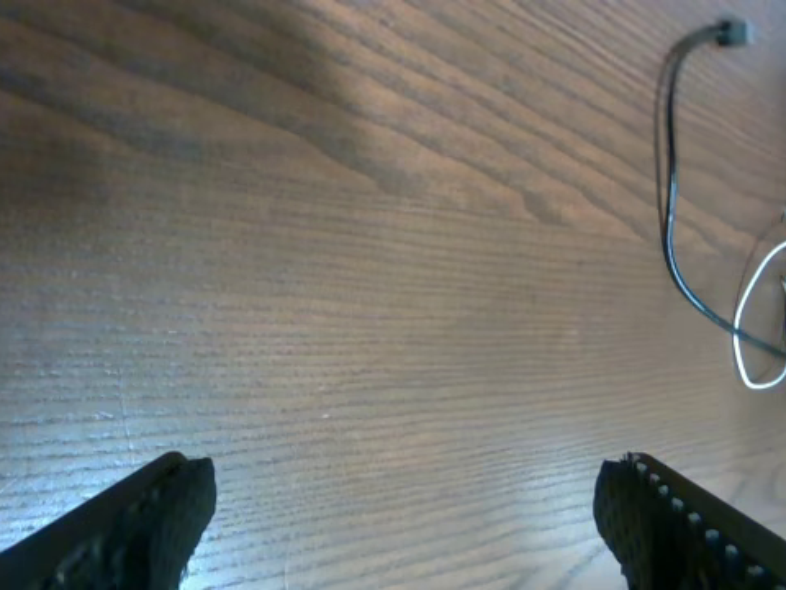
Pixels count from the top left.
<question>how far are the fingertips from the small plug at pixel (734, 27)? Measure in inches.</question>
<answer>15.8 inches</answer>
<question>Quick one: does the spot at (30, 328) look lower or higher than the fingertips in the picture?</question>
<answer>higher</answer>
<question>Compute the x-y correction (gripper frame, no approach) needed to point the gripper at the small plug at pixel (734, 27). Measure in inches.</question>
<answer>8.6 inches right, then 3.1 inches up</answer>
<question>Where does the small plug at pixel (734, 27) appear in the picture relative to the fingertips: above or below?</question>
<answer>above</answer>
